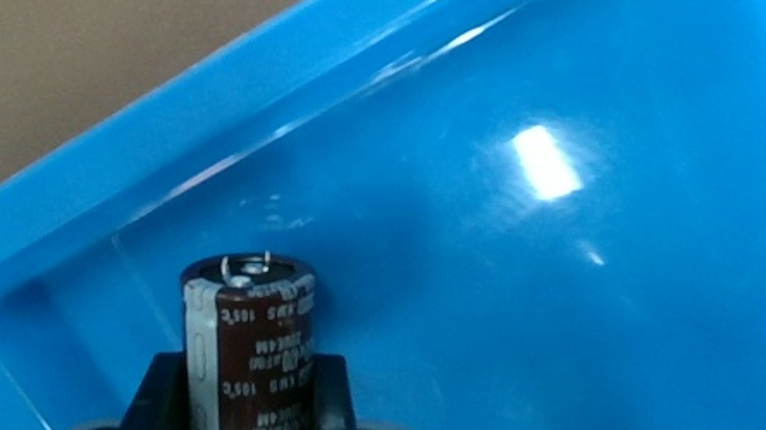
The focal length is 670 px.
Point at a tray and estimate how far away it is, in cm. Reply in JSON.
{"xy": [560, 264], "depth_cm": 16.5}
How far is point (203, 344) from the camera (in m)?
0.141
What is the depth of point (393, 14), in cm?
12.3
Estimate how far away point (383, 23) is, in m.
0.124
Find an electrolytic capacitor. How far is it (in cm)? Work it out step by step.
Position in the image: (250, 348)
Endpoints: (186, 374), (310, 374)
Span in pixels = 310 − 186 = 124 px
Real span ≈ 2.7 cm
Distance from the camera = focal length × real span / span in pixels = 670 × 2.7 / 124 = 14.6 cm
